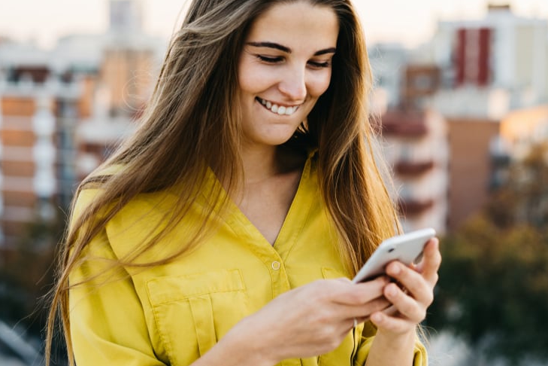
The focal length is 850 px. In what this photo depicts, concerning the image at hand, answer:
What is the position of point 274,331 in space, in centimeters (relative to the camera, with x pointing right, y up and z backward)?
(0, -20, -118)

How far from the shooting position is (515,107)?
29014 millimetres

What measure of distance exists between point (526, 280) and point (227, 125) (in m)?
16.6

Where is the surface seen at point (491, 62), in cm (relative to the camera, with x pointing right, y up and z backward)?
(876, 486, -3443)

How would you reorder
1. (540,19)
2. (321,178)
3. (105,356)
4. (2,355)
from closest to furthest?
(105,356), (321,178), (2,355), (540,19)

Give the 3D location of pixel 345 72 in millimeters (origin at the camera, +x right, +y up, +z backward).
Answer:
(129, 199, -1537)

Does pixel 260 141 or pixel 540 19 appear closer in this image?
pixel 260 141

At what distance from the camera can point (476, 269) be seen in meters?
17.4

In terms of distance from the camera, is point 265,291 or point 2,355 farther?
point 2,355

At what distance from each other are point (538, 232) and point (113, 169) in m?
19.3

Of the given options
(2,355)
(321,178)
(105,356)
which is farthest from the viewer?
(2,355)

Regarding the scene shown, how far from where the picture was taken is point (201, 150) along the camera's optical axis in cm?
146

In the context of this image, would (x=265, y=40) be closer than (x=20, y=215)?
Yes

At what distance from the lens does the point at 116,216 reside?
55.9 inches

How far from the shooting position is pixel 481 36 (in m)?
34.4

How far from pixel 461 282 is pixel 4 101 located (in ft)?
62.0

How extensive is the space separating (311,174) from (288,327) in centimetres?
48

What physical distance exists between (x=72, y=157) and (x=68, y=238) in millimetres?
28340

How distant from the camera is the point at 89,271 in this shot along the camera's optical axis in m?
1.38

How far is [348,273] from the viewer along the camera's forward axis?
152cm

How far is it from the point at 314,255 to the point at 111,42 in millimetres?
34725

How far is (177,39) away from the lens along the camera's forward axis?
4.70ft

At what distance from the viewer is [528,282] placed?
17024 millimetres
